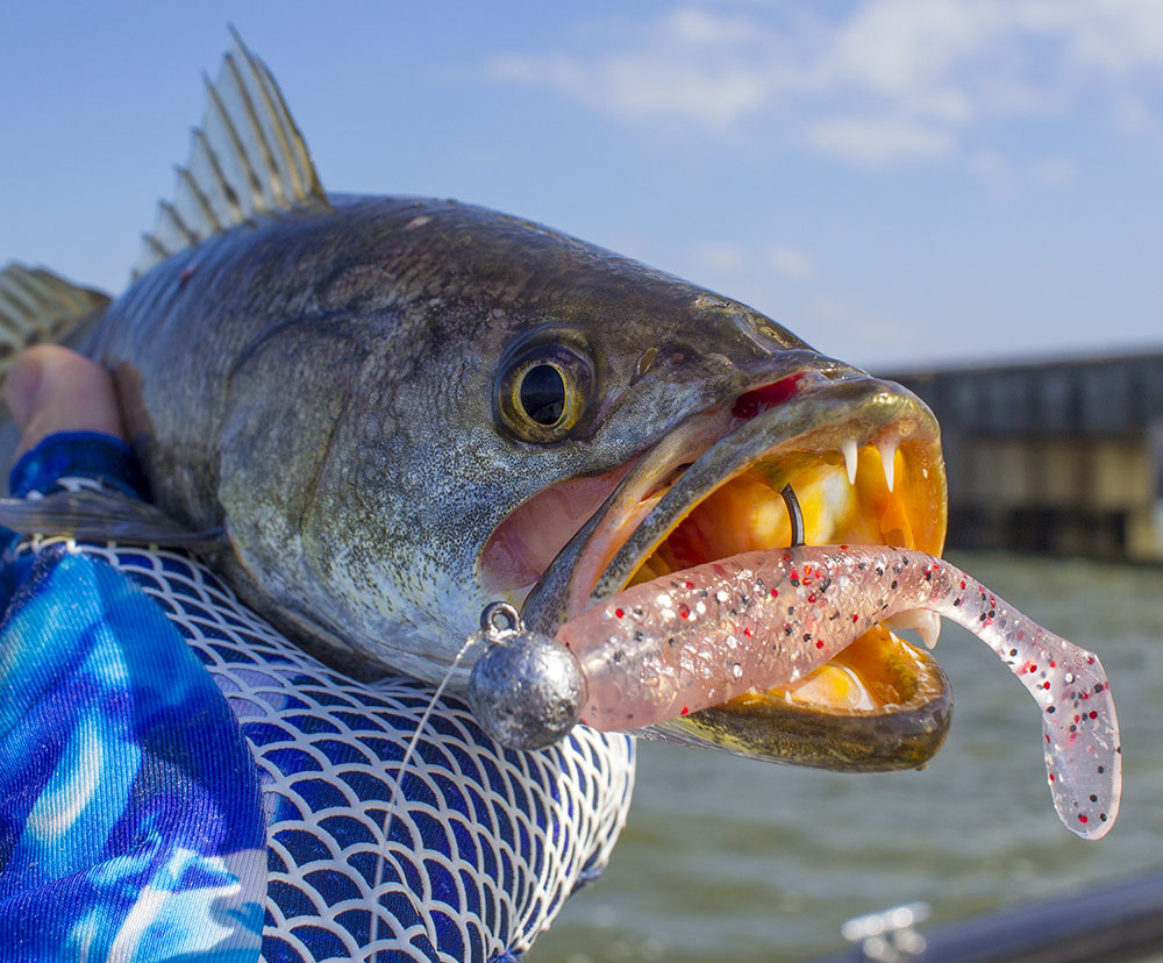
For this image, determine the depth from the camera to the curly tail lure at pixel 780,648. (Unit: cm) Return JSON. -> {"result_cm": 20.9}
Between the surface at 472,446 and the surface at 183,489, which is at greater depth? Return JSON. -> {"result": "surface at 183,489"}
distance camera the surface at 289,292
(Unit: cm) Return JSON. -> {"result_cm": 29.1}
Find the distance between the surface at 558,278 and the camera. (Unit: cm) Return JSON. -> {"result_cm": 25.4}
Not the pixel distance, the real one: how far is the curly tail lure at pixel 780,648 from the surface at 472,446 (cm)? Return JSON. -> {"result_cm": 5.9}
